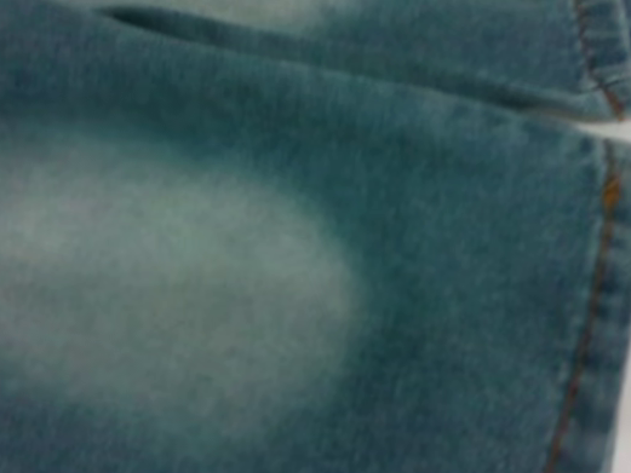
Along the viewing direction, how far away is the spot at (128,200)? Around 10 inches.
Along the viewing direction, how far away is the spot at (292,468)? Around 9 inches.
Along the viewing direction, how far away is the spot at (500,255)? Around 10 inches.
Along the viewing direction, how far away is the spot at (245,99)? Around 10 inches.
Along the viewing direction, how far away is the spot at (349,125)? Around 10 inches.
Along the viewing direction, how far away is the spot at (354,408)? Around 9 inches.
